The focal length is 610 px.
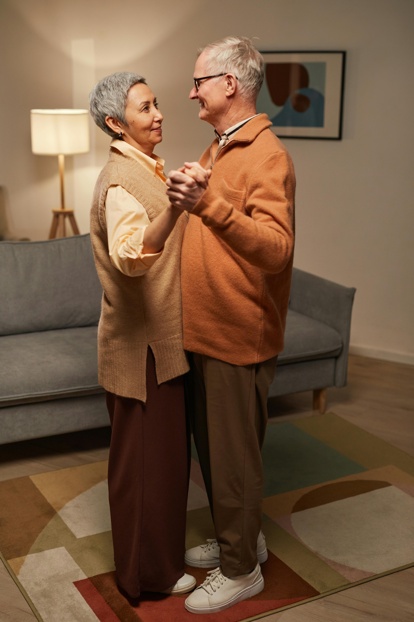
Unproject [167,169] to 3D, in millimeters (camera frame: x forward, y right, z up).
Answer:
(4559, -294, 1063)

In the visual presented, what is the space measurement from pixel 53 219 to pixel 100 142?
0.74 meters

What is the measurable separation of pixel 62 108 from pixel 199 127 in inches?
50.6

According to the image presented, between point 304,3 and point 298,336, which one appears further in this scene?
point 304,3

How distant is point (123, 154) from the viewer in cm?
159

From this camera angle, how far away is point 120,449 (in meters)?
1.74

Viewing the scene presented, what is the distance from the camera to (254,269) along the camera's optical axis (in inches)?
62.6

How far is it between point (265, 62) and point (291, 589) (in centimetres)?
330

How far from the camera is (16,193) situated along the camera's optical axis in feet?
16.8

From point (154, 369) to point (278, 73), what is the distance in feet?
9.70

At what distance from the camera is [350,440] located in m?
2.96

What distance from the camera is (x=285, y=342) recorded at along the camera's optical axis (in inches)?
119

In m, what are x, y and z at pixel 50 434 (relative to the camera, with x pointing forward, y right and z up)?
(2.59, -0.67, -0.53)

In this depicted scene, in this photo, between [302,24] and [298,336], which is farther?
[302,24]

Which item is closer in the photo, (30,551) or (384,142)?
(30,551)

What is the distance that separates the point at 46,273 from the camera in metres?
3.02

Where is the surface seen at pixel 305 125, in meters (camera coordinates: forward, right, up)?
(4.04, 0.66, 1.23)

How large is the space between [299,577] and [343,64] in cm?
310

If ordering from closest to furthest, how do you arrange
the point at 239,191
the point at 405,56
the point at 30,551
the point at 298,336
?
the point at 239,191 < the point at 30,551 < the point at 298,336 < the point at 405,56

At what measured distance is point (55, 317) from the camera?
120 inches

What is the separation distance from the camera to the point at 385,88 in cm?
379

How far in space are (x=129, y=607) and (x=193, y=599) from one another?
0.65 feet

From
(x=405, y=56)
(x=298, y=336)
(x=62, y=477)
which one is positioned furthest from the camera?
(x=405, y=56)
